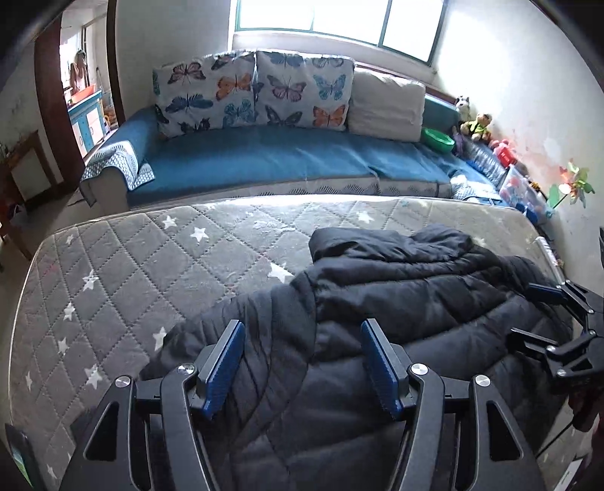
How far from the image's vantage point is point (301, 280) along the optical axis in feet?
0.48

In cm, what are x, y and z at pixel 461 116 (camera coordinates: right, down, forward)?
(141.1, -127.9, 142.5)

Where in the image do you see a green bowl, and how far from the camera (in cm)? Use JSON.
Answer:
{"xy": [438, 137], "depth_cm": 138.9}

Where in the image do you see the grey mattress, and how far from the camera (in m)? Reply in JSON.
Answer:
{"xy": [125, 264], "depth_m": 0.217}

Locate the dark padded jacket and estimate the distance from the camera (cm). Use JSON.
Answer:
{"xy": [396, 302], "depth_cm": 14.0}

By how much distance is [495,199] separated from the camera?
1.09m

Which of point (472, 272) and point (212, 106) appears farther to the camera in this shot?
point (212, 106)

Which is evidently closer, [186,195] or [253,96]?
[186,195]

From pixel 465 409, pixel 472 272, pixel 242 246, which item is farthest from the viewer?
pixel 242 246

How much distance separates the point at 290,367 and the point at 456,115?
2.29 metres

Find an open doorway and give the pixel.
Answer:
[81,87]

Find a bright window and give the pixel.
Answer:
(332, 22)

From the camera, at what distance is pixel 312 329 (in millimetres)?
126

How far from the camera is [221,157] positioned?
3.034 feet

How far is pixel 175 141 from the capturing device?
1006 mm

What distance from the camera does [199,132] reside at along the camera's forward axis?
1.08 meters

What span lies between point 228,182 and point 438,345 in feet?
2.85

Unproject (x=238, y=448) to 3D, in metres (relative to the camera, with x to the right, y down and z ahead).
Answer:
(-0.033, 0.095, 0.085)

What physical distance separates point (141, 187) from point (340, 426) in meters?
0.99

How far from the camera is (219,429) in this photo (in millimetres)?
88

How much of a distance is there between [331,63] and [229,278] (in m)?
1.41

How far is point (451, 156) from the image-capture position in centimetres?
137.0

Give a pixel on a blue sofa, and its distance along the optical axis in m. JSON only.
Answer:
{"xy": [283, 162], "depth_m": 0.948}
